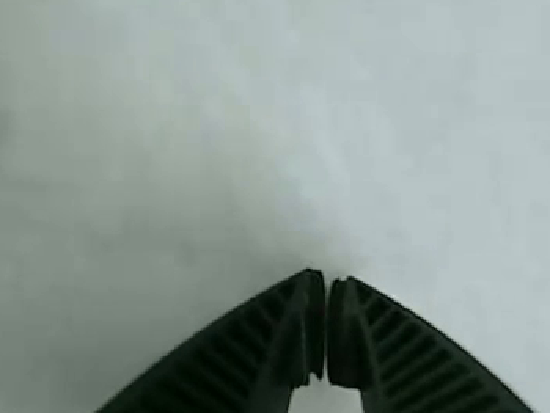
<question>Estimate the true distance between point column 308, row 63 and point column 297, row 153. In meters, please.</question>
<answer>About 0.015 meters apart.</answer>
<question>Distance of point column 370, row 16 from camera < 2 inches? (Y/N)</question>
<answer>N</answer>
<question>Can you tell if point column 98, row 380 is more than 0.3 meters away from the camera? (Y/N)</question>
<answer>N</answer>
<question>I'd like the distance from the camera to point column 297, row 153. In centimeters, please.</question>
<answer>That's 12.1 centimeters.</answer>
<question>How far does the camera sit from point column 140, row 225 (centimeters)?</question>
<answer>12.8 centimeters from the camera.</answer>
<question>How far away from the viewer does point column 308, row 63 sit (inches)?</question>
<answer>4.6 inches, roughly.</answer>
